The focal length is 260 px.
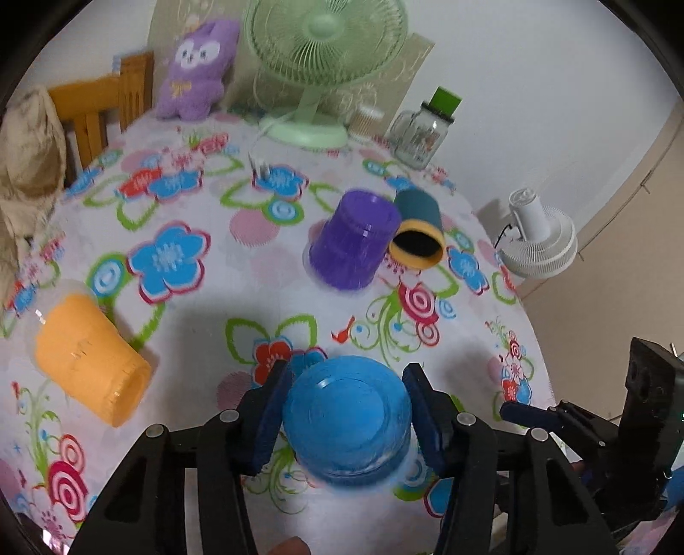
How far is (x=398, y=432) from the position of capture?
0.10 meters

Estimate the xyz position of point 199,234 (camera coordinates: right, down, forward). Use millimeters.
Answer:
(-145, -64, 229)

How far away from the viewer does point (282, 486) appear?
144mm

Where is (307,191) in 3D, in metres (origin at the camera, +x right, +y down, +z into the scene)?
(-0.049, -0.138, 0.319)

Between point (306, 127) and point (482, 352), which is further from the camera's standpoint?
point (306, 127)

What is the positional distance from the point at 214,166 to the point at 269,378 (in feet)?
1.04

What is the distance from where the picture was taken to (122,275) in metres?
0.18

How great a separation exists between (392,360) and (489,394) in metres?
0.13

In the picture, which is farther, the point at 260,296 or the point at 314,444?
the point at 260,296

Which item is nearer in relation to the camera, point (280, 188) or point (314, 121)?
point (280, 188)

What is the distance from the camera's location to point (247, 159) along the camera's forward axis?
0.32 meters

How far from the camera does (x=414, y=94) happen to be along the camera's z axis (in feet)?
1.48

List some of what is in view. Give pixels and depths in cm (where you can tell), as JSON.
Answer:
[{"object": "purple plush toy", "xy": [198, 71]}, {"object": "wooden chair", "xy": [96, 111]}, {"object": "glass jar", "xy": [421, 135]}, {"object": "blue plastic cup", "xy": [348, 420], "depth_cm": 9.6}, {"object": "orange cup", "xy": [88, 360]}, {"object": "purple cup", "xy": [352, 240], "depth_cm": 20.4}]

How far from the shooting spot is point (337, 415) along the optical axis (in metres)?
0.10

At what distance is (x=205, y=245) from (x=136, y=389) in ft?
0.49

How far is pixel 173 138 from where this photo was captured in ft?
0.98

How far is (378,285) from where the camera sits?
0.894 feet

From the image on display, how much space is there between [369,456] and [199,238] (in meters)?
0.24
